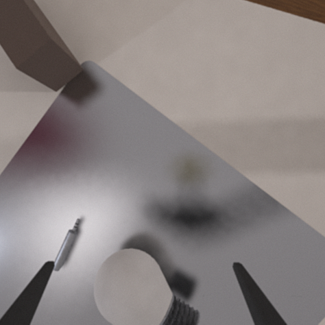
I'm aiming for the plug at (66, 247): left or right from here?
Left
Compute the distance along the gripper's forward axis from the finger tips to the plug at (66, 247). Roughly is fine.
0.10 m
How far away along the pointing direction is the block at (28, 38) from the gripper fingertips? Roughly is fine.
0.13 m
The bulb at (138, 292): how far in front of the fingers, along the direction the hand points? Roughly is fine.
0.04 m
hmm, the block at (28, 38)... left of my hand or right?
Left
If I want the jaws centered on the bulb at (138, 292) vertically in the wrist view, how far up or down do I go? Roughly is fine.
Down 0.07 m
